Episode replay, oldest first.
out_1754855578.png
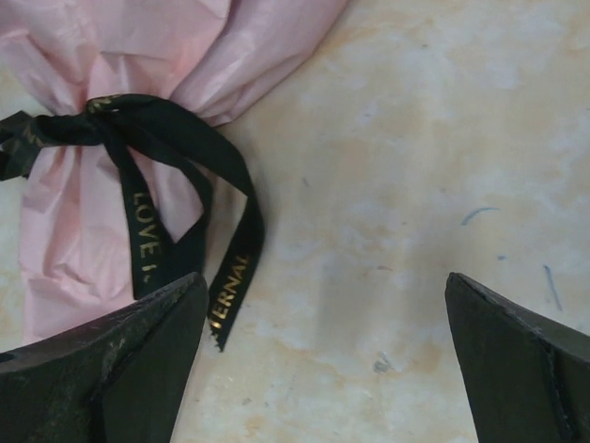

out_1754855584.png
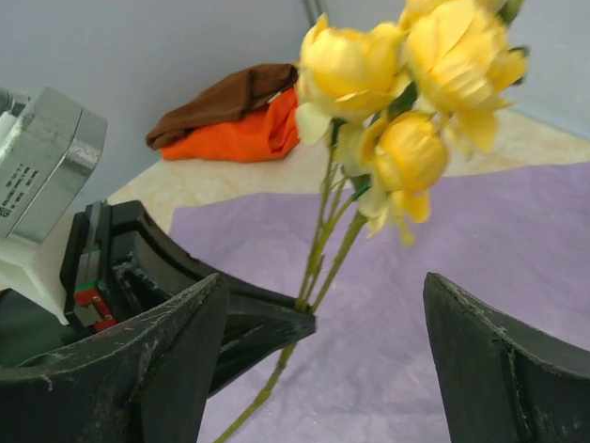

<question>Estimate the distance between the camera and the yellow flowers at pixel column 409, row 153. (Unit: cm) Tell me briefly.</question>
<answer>Close to 16.4 centimetres.</answer>
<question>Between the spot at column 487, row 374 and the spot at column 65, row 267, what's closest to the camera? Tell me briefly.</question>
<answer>The nearer one is the spot at column 487, row 374.</answer>
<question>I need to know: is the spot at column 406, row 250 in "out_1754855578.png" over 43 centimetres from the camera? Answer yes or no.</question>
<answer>No</answer>
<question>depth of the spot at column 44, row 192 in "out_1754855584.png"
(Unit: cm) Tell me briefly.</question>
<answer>Its depth is about 13.6 centimetres.</answer>
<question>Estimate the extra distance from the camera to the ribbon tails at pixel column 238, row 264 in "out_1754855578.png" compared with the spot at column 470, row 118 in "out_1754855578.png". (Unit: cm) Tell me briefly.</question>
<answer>Close to 3.6 centimetres.</answer>
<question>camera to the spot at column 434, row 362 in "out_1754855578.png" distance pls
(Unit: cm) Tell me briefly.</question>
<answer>Somewhere near 21.6 centimetres.</answer>
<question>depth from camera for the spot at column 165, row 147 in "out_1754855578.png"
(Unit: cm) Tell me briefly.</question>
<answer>23.2 centimetres or so.</answer>
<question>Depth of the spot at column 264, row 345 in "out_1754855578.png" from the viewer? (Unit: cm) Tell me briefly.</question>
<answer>That's 25.2 centimetres.</answer>
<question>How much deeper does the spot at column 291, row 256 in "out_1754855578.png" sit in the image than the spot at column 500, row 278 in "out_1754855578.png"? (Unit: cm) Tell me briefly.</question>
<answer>About 4.3 centimetres.</answer>
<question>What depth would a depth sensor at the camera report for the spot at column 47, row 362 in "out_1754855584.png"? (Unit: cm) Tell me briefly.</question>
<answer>The depth is 7.5 centimetres.</answer>
